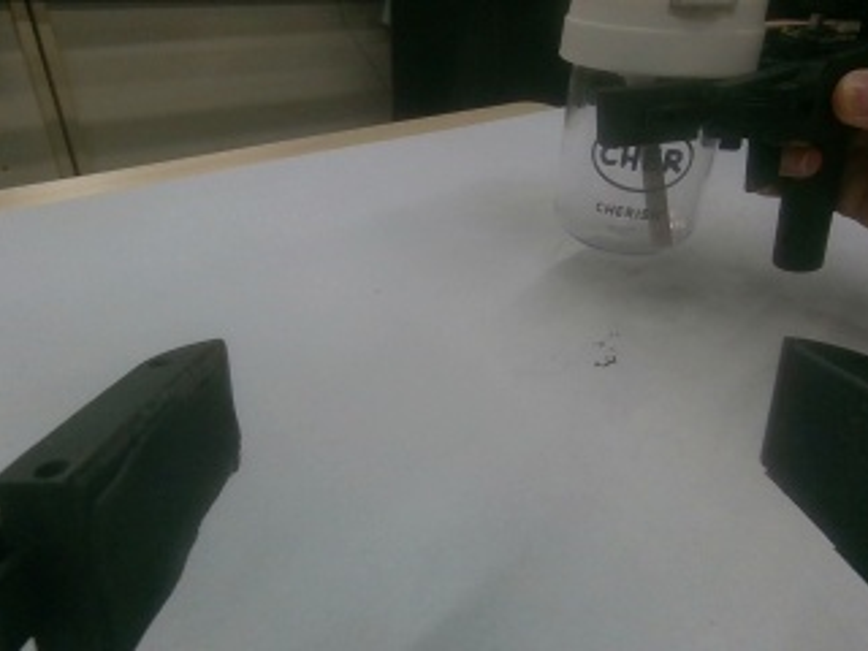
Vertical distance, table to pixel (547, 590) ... 0 inches
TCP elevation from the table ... 3 inches
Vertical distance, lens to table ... 6 inches
